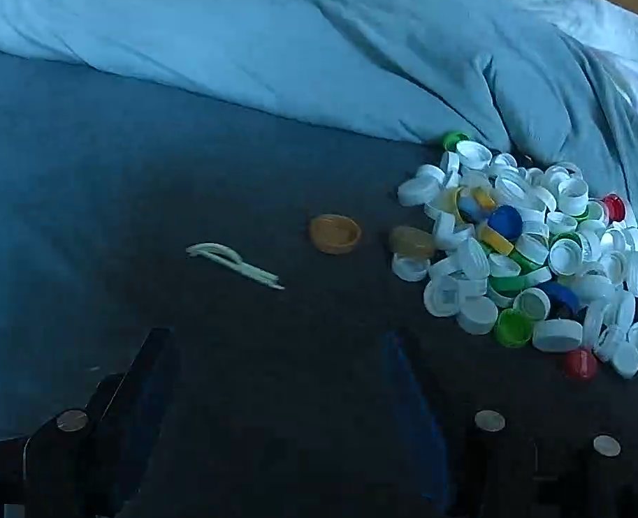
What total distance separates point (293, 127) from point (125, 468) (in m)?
0.434

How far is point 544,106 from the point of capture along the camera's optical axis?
414mm

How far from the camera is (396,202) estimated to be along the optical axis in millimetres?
393

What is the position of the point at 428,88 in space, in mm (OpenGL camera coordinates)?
(128, 191, -452)

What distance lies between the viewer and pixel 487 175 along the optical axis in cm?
38.7

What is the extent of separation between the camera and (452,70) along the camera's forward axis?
0.431 metres

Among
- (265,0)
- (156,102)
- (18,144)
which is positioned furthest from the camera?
(265,0)

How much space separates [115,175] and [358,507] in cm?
33.3

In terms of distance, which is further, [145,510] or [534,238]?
[534,238]

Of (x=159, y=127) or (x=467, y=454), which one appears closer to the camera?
(x=467, y=454)

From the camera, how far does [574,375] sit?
0.273m

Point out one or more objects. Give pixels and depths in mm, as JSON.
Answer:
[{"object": "pale plastic strip", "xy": [234, 263], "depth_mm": 305}, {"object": "bed", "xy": [31, 190], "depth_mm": 325}]

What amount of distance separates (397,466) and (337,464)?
0.035m

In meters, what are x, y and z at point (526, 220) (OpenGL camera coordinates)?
(0.175, 0.029, -0.330)

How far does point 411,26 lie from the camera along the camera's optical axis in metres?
0.474

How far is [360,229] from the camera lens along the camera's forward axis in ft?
1.176

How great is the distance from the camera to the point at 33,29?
0.506 metres

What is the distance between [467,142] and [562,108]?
136mm
